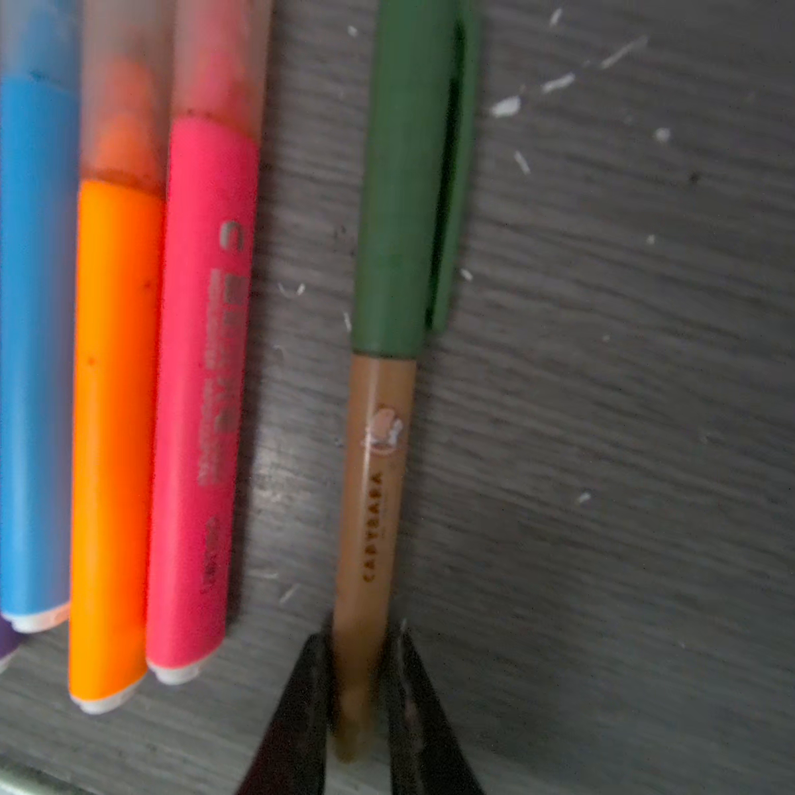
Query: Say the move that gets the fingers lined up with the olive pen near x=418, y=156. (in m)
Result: right 0.01 m; up 0.09 m
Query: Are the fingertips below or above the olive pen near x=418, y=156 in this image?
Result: below
